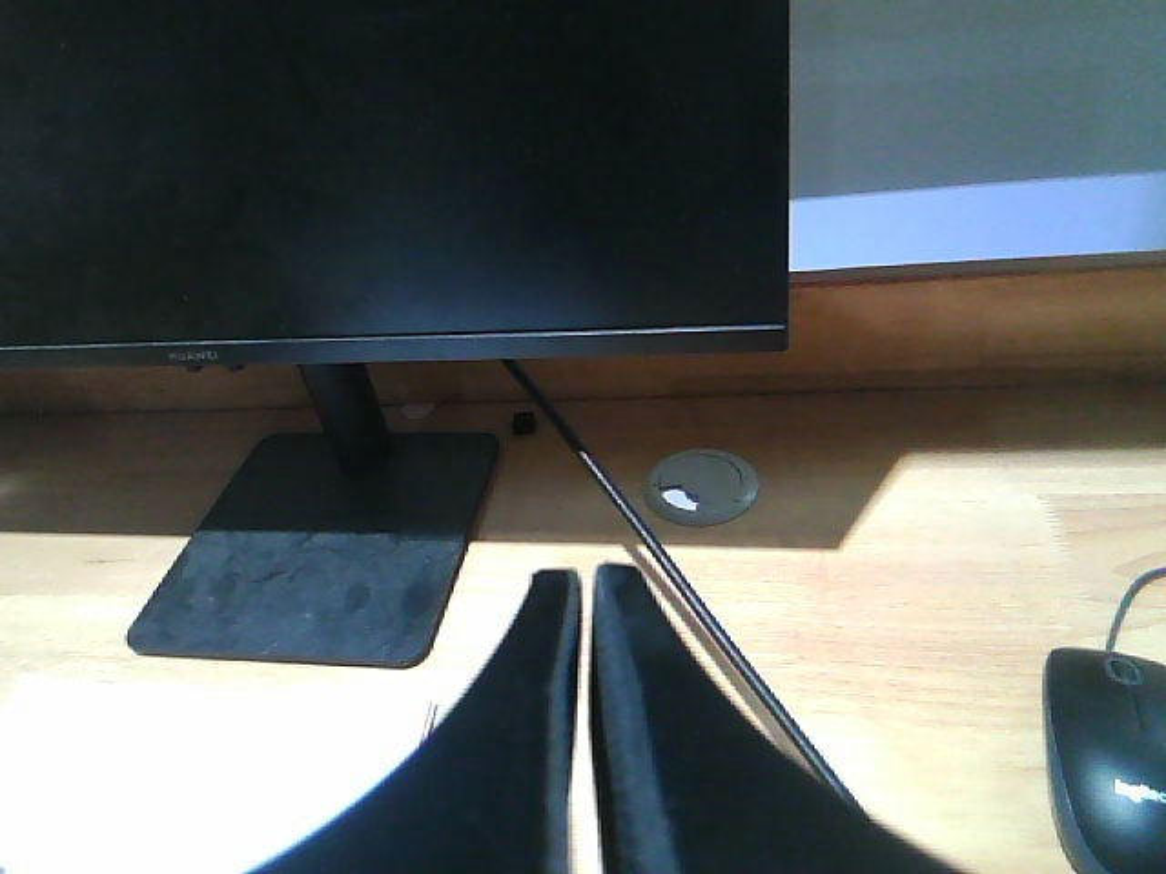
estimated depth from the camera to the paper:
42.0 cm
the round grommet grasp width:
6.6 cm
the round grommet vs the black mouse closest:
the black mouse
